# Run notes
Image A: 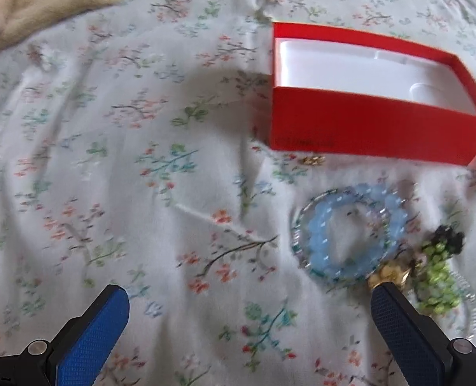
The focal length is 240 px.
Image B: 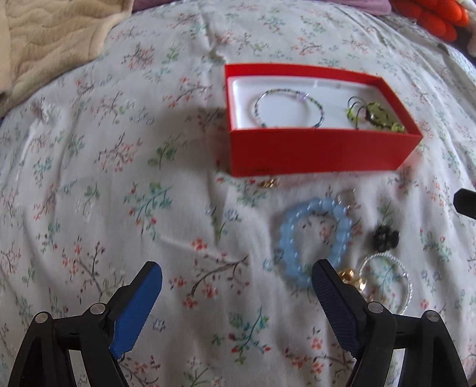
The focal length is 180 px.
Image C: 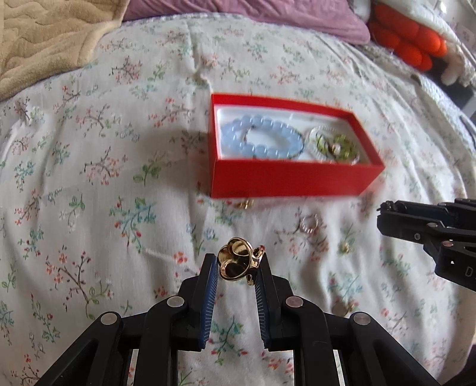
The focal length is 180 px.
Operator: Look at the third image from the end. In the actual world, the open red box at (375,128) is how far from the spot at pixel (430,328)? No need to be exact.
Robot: The spot at pixel (430,328) lies at a distance from the open red box at (375,128) of about 0.14m.
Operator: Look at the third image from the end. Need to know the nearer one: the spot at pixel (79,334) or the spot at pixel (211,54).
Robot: Measured from the camera, the closer of the spot at pixel (79,334) and the spot at pixel (211,54) is the spot at pixel (79,334).
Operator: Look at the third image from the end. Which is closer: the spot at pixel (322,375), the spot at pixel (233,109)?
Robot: From the camera's viewpoint, the closer of the spot at pixel (322,375) and the spot at pixel (233,109) is the spot at pixel (322,375).
